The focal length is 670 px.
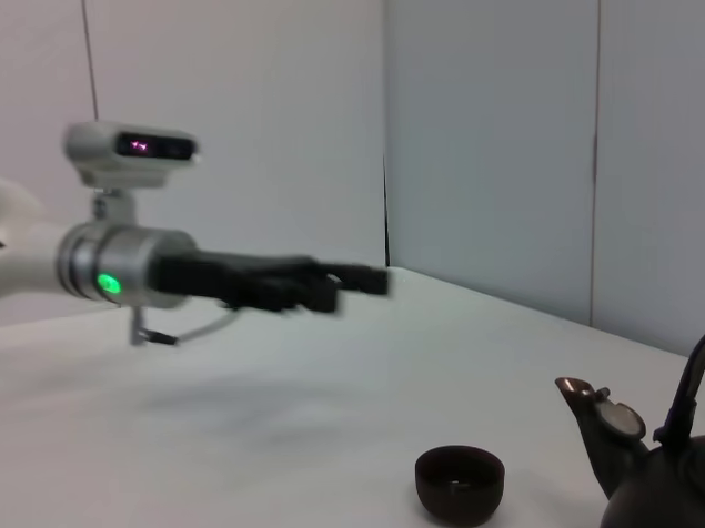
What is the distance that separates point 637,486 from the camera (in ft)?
0.900

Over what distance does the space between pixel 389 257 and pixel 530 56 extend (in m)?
0.408

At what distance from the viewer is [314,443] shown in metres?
0.482

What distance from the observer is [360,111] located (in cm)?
98.5

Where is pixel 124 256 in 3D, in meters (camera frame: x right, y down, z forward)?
(-0.162, -0.005, 0.482)

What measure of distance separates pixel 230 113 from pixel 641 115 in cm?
50.6

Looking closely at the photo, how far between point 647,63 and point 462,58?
270 mm

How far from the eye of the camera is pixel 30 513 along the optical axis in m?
0.408

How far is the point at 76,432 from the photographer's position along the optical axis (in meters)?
0.515

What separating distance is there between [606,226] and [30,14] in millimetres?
669

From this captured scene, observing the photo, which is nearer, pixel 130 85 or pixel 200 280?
pixel 200 280

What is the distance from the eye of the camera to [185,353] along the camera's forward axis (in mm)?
682

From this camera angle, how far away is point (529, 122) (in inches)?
30.05

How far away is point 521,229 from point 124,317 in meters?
0.488

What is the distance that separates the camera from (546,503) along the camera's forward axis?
39.9cm

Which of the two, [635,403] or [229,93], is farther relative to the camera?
[229,93]

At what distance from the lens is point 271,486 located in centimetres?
42.8

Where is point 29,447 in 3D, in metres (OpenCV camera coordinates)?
(-0.233, 0.133, 0.493)

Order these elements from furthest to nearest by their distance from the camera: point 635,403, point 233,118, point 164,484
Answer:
point 233,118 > point 635,403 > point 164,484

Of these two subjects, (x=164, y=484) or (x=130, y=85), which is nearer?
(x=164, y=484)

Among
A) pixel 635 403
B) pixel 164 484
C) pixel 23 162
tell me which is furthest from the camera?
pixel 23 162

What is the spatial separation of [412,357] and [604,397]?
0.330 metres

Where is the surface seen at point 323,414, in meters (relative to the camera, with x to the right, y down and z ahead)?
(-0.023, 0.118, 0.528)
